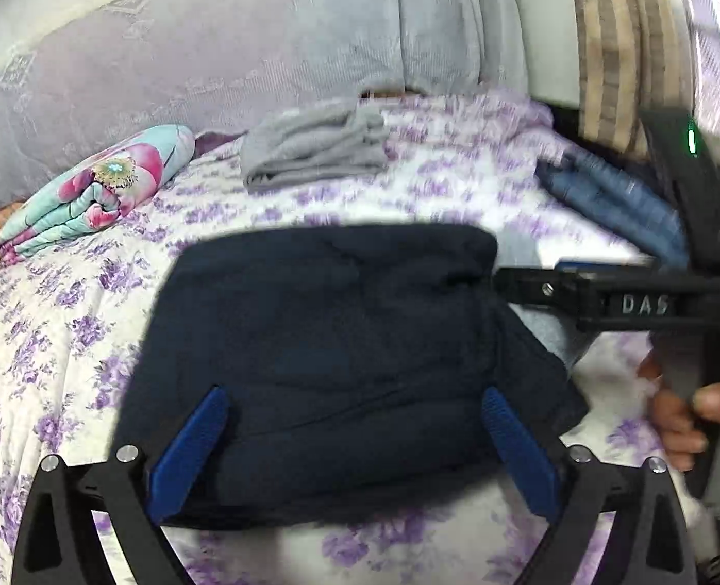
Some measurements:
What depth does the camera see pixel (154,185) at (cm)? Tell me briefly.
Answer: Roughly 49.2 cm.
How far into the scene is pixel (217,76), counting from the camera (cm)? Tell me briefly.
Answer: Pixel (217,76) sits about 62.9 cm away.
Say which is nearer to the lens: pixel (184,399) or pixel (264,479). Tell me briefly.
Answer: The nearer one is pixel (264,479).
Pixel (520,480) vs pixel (281,242): is the first one nearer the camera? Return a boolean.
Answer: True
what is distance of pixel (620,358) to the camera
Use cm. Tell me briefly.
Answer: Roughly 15.6 cm from the viewpoint.
